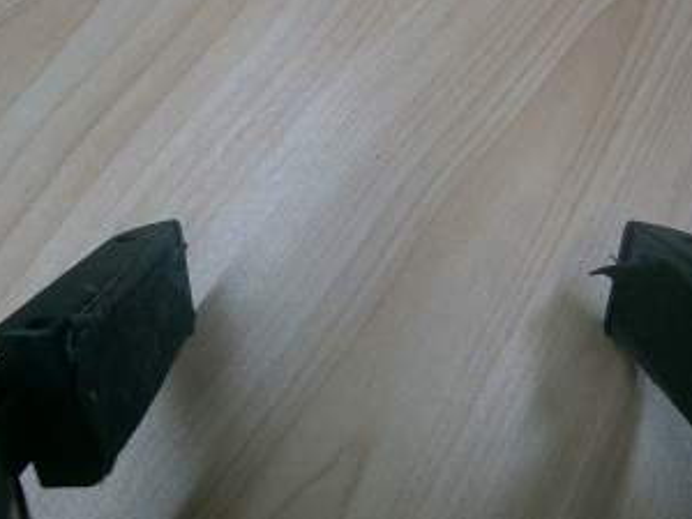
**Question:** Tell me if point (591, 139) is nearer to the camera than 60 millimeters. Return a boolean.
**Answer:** false

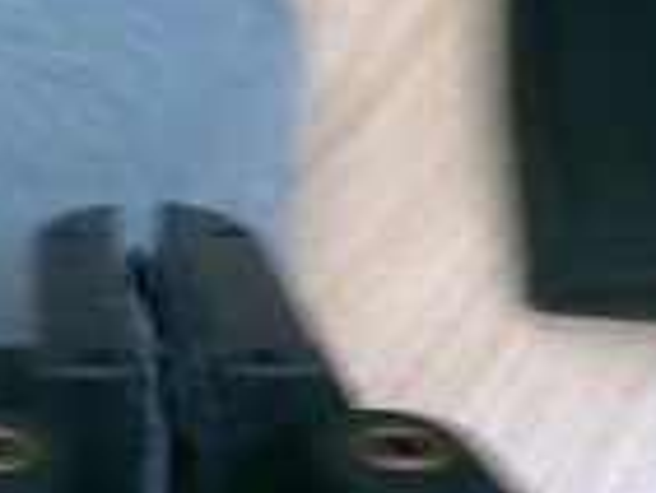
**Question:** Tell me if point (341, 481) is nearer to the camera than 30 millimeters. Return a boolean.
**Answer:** false

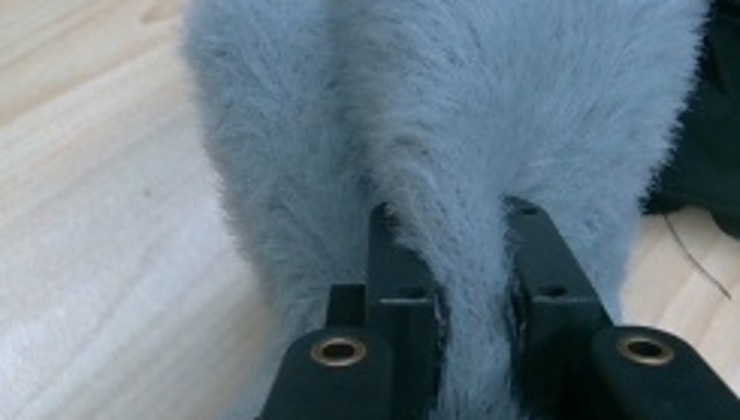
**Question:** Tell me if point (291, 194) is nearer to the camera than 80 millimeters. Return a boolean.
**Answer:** false

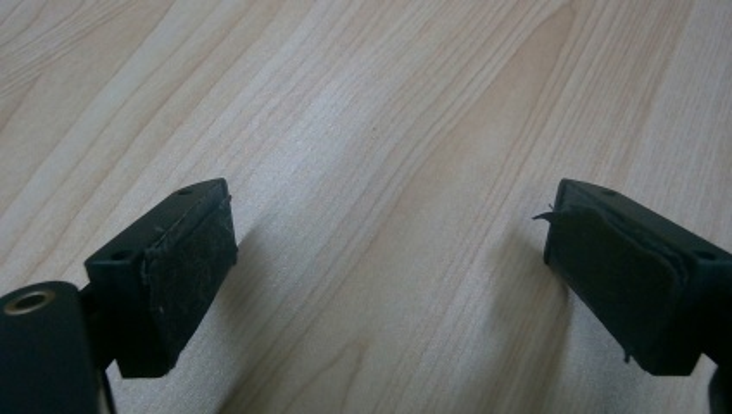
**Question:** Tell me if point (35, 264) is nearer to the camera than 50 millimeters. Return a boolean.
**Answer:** false

